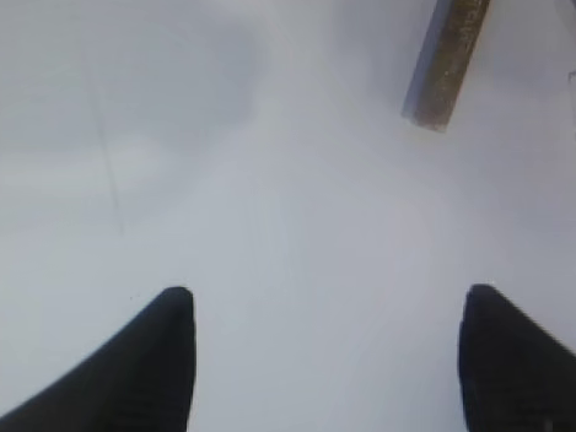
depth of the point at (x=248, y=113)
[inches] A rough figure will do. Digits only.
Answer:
9
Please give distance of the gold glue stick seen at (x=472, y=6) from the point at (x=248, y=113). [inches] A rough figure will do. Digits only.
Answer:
4
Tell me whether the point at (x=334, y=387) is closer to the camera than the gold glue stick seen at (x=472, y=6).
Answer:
No.
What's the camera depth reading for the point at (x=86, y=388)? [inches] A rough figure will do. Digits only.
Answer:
3
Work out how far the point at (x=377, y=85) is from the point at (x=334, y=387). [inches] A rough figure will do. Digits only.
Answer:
5
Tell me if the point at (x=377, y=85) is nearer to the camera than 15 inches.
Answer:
Yes.
